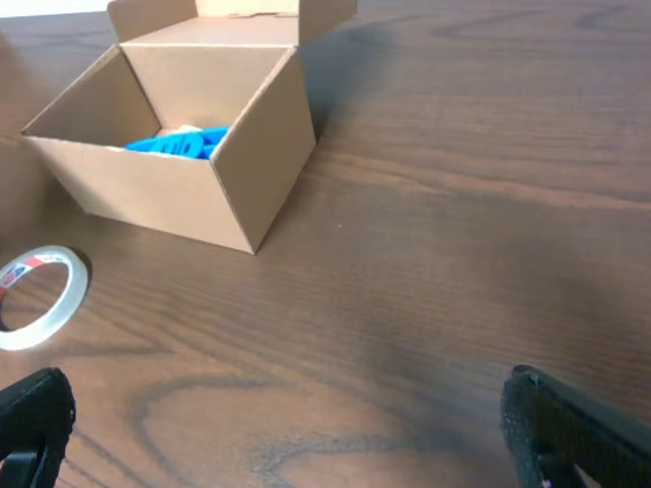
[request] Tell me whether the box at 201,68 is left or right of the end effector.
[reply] left
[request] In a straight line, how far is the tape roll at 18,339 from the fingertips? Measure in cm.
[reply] 32.7
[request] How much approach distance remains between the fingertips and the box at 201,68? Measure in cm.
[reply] 35.6
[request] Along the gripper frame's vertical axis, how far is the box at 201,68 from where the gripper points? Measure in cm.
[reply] 4.9 up
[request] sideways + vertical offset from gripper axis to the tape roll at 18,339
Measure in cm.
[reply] 21.0 left and 14.1 down
